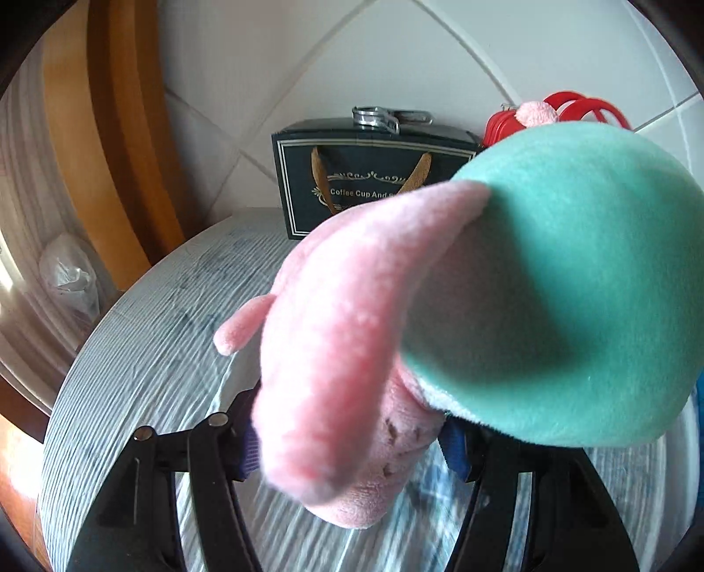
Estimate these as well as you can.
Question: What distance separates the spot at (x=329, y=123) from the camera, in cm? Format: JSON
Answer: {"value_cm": 33.0}

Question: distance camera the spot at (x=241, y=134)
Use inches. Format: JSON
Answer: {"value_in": 16.2}

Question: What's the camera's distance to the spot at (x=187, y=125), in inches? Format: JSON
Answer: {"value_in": 15.6}

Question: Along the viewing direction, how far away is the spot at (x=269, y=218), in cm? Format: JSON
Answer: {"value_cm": 49.1}

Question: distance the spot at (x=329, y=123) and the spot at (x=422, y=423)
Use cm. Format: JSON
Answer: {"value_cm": 39.1}

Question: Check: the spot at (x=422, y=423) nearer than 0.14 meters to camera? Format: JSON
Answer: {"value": true}

